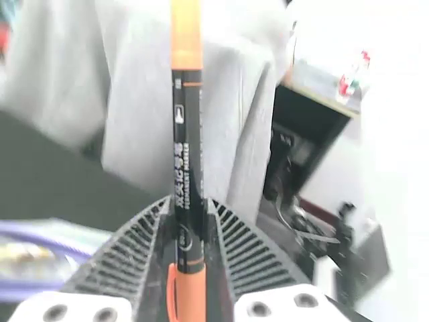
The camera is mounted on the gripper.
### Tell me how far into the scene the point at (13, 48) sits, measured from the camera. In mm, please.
578

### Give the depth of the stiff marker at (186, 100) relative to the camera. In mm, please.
117

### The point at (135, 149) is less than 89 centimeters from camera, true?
yep

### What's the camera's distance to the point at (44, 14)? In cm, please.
55.4

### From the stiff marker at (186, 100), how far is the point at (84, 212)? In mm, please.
361

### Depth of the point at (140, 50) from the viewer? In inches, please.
20.6

